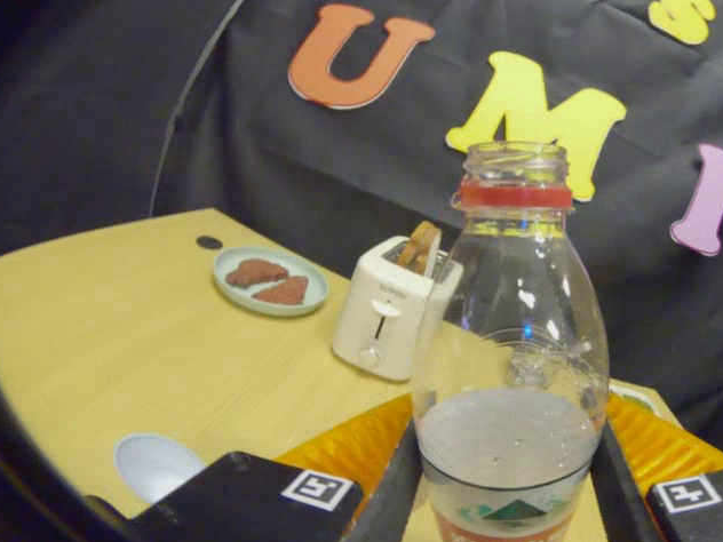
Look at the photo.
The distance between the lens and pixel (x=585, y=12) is 21.8 inches.
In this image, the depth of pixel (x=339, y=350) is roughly 20.0 inches.
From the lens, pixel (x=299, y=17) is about 29.7 inches away.
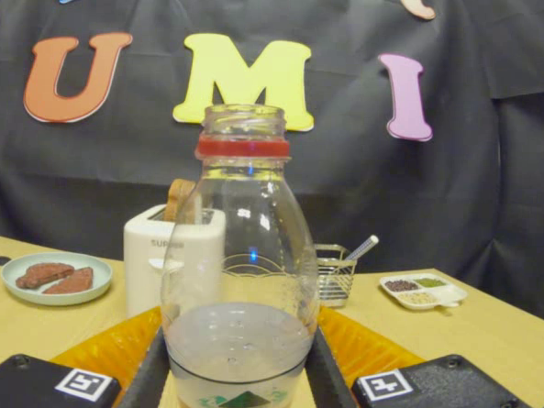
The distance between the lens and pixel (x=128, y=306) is 12.9 inches.
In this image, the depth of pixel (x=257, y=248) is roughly 3.6 inches.
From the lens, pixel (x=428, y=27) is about 30.0 inches away.
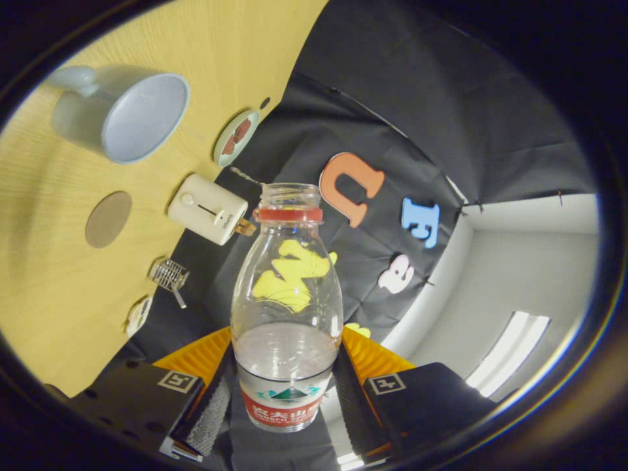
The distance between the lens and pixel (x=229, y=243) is 30.1 inches.
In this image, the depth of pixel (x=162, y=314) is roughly 27.6 inches.
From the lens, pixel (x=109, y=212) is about 7.3 inches away.
